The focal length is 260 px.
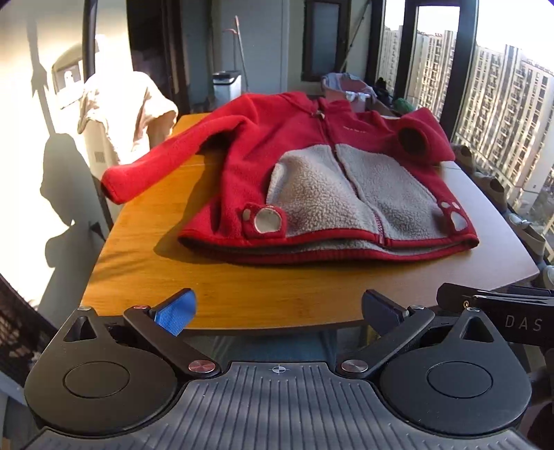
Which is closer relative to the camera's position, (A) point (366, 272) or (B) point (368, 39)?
(A) point (366, 272)

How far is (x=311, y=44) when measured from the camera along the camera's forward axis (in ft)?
6.762

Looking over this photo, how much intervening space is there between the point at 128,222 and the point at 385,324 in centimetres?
31.7

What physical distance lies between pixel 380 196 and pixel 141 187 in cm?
33.4

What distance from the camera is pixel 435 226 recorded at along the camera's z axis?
278 millimetres

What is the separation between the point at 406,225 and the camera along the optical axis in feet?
0.917

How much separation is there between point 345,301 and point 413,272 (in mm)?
90

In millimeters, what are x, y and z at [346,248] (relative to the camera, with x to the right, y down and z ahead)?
(67, 19, 246)

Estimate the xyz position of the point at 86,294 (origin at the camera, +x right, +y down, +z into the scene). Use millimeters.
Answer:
(-208, 72, 218)

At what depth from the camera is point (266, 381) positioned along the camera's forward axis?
2.21 inches

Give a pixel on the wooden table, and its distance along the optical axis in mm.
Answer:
(166, 263), 255 mm

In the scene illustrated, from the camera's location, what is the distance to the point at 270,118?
484 mm

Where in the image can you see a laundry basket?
(346, 87)

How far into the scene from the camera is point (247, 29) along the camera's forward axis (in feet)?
6.228

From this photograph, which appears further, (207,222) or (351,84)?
(351,84)

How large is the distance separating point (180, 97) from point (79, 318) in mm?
1828

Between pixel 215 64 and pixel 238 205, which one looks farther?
pixel 215 64

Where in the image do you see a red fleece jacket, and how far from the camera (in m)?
(312, 173), 0.297 m

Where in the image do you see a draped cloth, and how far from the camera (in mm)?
(121, 107), 348 mm

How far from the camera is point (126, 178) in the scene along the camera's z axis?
315mm

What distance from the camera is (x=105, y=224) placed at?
648mm
